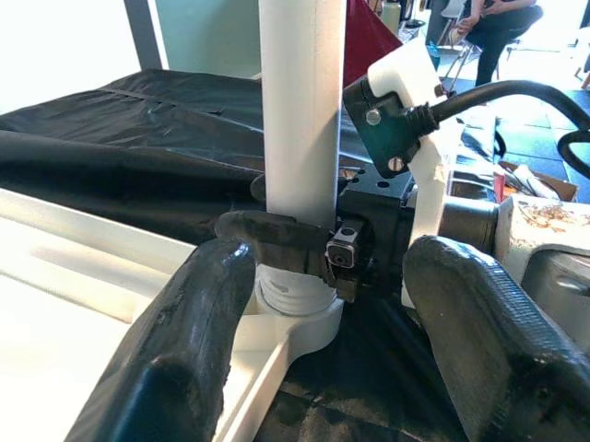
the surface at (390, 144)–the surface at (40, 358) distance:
9.1 in
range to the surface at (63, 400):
8.0 in
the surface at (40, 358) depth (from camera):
8.6 in
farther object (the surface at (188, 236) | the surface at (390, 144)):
the surface at (188, 236)
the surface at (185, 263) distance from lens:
3.3 in
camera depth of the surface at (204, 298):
2.8 in
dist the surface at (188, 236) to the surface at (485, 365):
11.0 in
